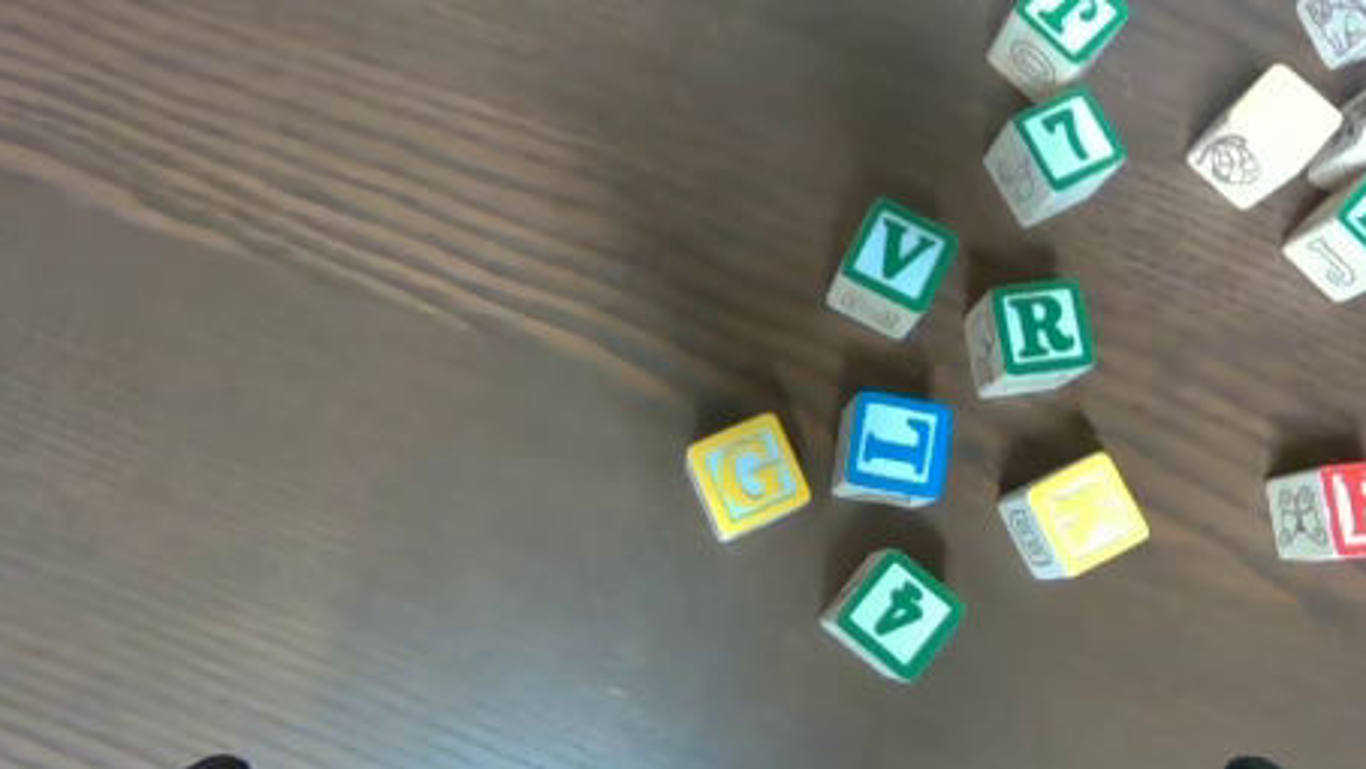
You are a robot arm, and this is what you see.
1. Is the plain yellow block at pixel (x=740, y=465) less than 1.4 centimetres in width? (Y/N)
N
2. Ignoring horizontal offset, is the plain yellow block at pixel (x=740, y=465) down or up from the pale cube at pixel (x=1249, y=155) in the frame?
down
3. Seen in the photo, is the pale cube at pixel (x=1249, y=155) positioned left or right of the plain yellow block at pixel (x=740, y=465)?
right
